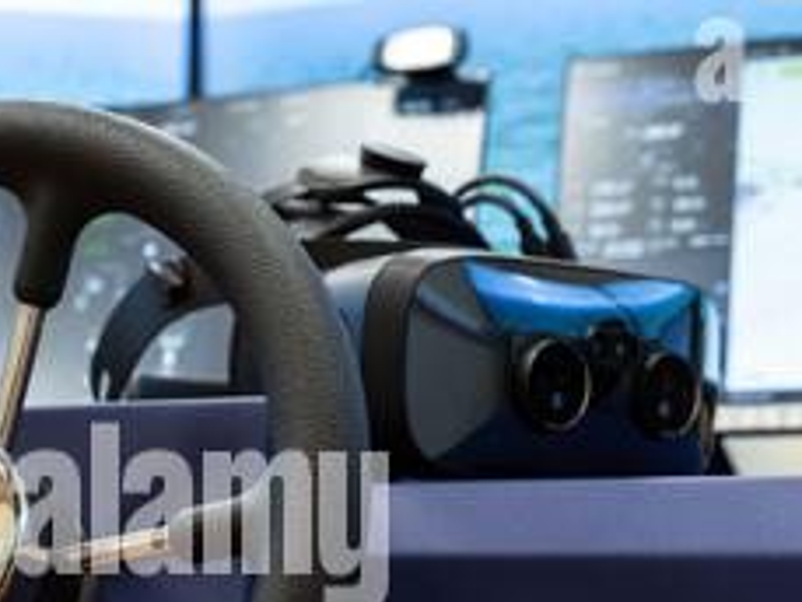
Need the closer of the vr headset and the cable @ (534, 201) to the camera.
vr headset
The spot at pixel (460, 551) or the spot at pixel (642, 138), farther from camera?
spot at pixel (642, 138)
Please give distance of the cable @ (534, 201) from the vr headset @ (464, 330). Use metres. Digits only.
0.35
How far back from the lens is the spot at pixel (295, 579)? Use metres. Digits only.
1.07
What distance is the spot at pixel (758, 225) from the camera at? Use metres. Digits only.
1.88
